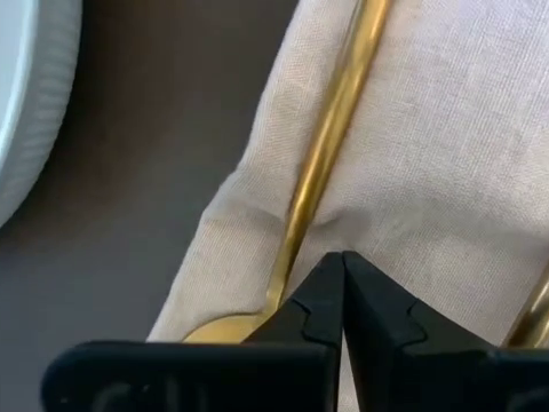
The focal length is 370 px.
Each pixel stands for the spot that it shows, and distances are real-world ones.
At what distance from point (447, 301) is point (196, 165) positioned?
8.0 cm

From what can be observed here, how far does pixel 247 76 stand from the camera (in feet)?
0.34

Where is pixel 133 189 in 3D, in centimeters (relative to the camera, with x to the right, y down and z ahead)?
(-4.5, -0.5, 12.1)

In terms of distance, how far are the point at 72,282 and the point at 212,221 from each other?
0.07m

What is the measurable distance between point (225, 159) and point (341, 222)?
0.127ft

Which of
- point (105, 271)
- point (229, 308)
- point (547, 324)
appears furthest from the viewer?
point (105, 271)

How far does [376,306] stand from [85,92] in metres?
0.11

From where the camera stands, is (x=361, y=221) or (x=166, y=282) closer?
(x=361, y=221)

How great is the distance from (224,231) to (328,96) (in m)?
0.05

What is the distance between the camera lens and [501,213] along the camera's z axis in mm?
83

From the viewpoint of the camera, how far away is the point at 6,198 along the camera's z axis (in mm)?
121

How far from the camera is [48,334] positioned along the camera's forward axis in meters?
0.14

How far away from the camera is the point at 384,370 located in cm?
6.5

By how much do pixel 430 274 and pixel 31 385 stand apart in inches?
5.99

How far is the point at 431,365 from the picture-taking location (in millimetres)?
46

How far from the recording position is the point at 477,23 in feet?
0.27

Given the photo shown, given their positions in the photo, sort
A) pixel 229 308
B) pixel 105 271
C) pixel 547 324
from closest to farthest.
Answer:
pixel 547 324, pixel 229 308, pixel 105 271

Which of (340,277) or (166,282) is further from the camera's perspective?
(166,282)

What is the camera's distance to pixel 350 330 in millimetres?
90

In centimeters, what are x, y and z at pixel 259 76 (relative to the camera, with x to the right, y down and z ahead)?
(-0.4, -3.6, 10.4)

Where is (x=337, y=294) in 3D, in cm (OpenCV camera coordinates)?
(1.4, 1.9, 7.9)

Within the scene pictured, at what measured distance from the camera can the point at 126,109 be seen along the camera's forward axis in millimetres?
120
